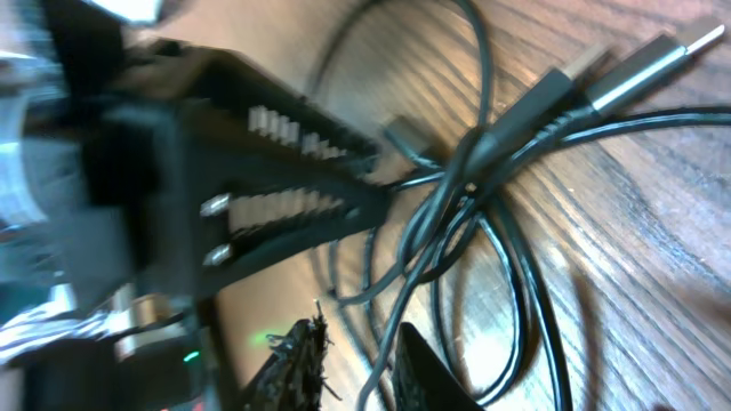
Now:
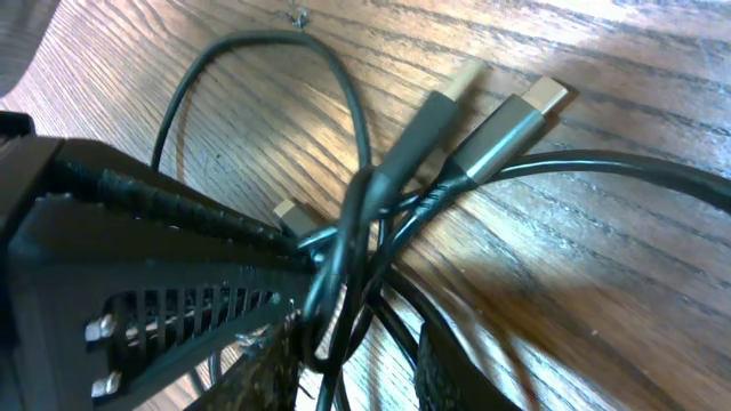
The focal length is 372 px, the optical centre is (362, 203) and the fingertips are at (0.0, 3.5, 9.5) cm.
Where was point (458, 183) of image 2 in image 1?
[583, 114]
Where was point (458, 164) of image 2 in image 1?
[587, 96]
